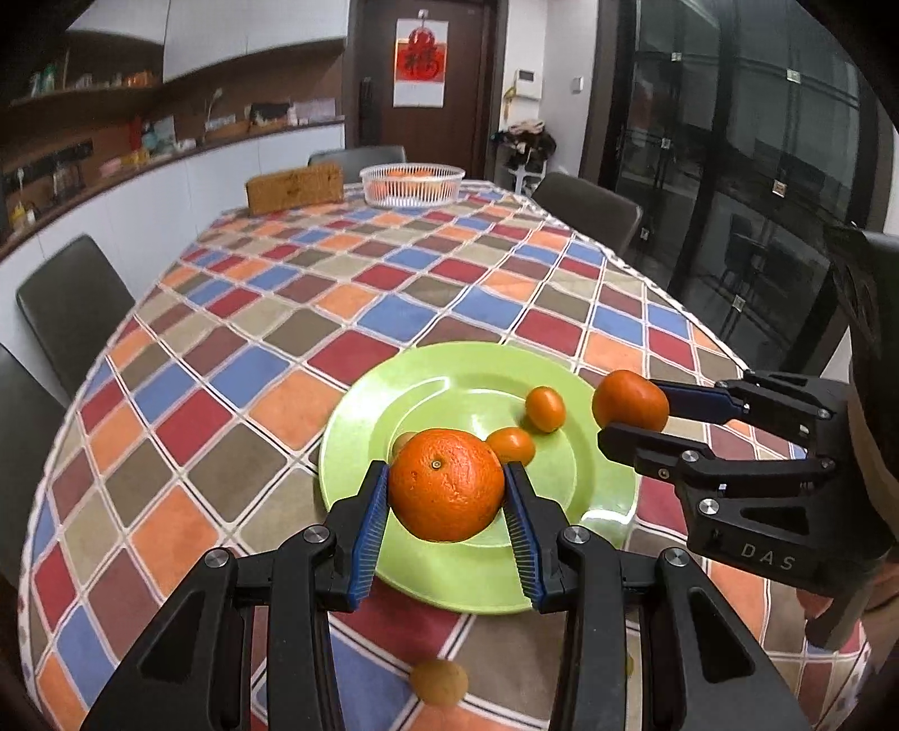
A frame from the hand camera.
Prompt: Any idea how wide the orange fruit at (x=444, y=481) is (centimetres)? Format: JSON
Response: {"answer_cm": 3.8}

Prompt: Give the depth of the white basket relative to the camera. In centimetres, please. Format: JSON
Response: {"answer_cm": 72.5}

